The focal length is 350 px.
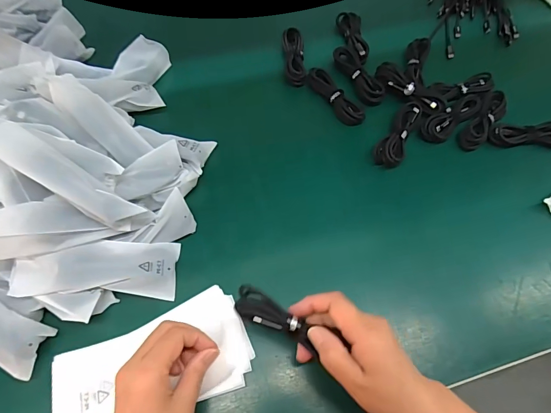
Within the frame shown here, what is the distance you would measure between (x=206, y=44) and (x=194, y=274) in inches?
18.84

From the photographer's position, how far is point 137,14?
63.6 centimetres

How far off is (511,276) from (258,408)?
0.317 meters

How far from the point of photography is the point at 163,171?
0.409m

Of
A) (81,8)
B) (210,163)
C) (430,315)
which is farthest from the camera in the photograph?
(81,8)

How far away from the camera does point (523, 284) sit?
0.402 metres

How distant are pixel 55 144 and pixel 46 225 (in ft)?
0.279

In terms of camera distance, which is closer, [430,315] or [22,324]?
[22,324]

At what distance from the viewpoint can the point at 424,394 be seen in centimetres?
27.7

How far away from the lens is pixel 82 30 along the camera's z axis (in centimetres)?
54.4

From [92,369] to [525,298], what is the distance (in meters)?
0.463

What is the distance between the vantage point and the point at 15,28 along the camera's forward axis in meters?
0.520

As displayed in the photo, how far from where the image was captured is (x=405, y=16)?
62.0cm

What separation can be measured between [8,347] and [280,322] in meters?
0.248

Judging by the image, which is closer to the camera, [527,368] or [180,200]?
[180,200]

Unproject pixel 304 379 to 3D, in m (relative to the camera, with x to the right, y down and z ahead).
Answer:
(0.028, 0.172, 0.348)

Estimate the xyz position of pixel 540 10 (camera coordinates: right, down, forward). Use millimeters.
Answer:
(494, -365, 652)

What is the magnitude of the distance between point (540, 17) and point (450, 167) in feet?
1.446

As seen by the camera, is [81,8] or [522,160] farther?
[81,8]

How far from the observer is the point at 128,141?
0.413 m

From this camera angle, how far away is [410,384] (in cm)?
27.2

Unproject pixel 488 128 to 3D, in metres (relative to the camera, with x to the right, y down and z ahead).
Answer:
(0.294, -0.108, 0.485)

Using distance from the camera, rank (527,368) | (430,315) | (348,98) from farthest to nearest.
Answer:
(527,368), (348,98), (430,315)
